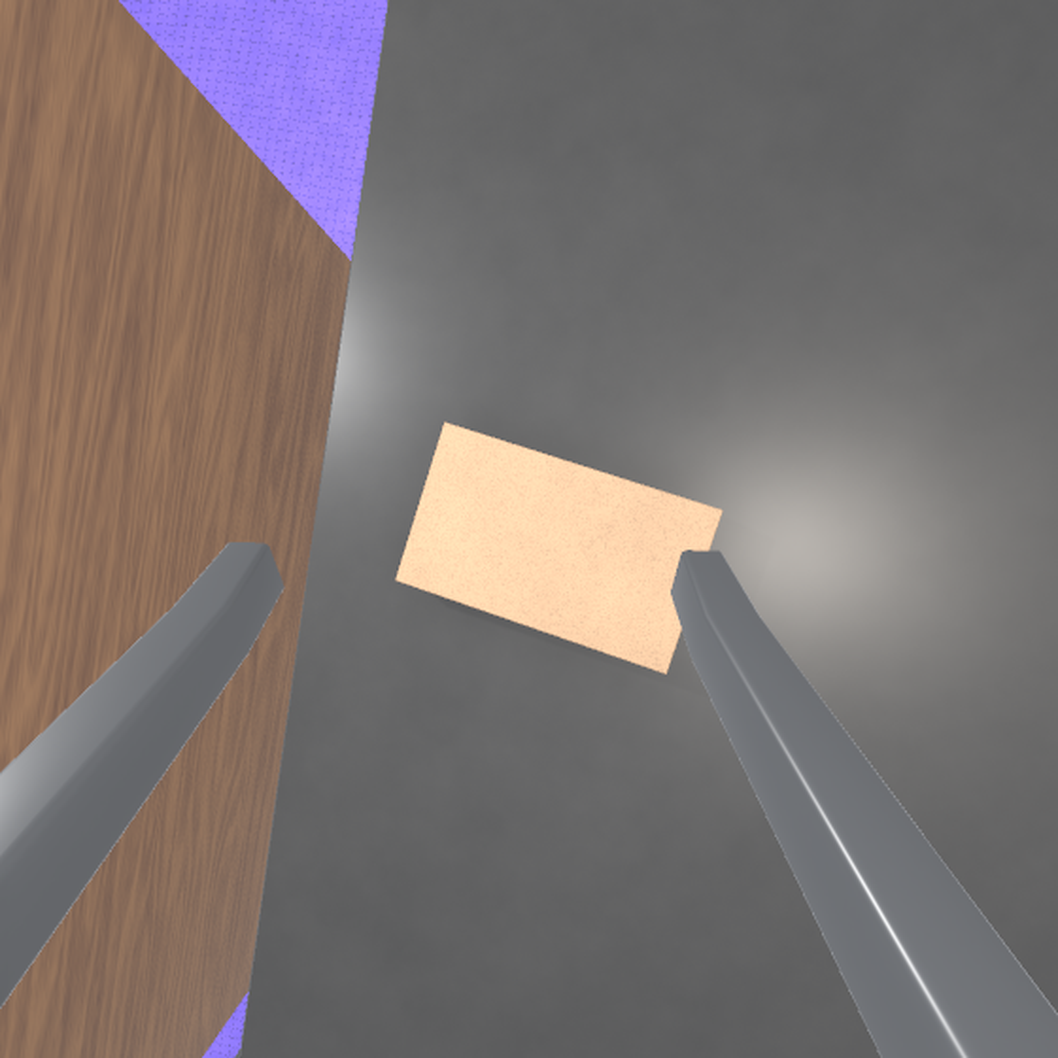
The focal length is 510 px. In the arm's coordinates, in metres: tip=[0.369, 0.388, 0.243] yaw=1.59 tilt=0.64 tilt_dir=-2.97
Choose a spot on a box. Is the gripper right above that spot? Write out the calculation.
Box: at (554, 545)
Where the gripper would land, going straight down: (543, 534)
Error right in the image ≈ 0.008 m
Error up in the image ≈ -0.008 m
Image right, in the arm's axes = (cos(yaw), sin(yaw)) = (cos(1.59), sin(1.59)) = (-0.019, 1.000)
Image up, in the arm's axes = (-sin(yaw), cos(yaw)) = (-1.000, -0.019)
Move = error right × image right + error up × image up = 0.008 × (-0.019, 1.000) + (-0.008) × (-1.000, -0.019) = (0.008, 0.008) m
Goal = tip + move = (0.369, 0.388) + (0.008, 0.008) = (0.377, 0.396) m
Length of the move = √(0.008² + 0.008²) = 0.011 m
Lined up (within 0.02 m)? 0.011 < 0.02, so yes
